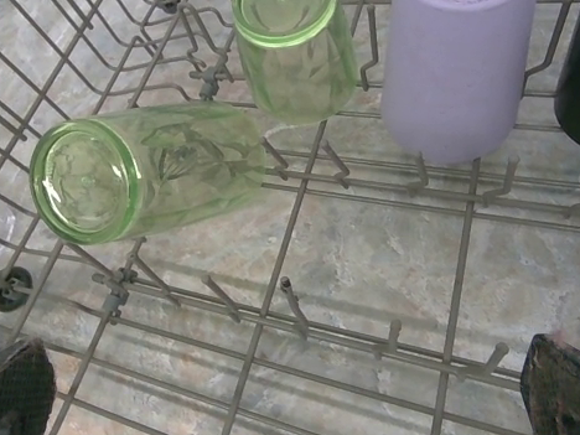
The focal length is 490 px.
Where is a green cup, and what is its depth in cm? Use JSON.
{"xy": [294, 36], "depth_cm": 28.1}
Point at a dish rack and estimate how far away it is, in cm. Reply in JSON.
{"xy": [322, 329], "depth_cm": 31.1}
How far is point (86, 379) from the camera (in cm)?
34.5
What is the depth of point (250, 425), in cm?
30.1
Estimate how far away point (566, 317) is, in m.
0.282
